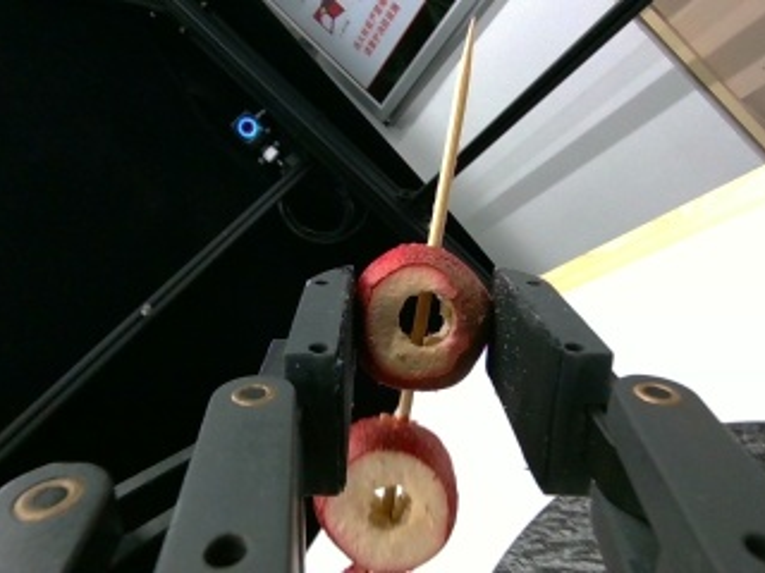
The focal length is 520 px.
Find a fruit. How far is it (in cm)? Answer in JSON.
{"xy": [414, 268], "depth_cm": 10.6}
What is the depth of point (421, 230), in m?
1.57
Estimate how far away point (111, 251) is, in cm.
124.0
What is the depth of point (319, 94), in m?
1.59
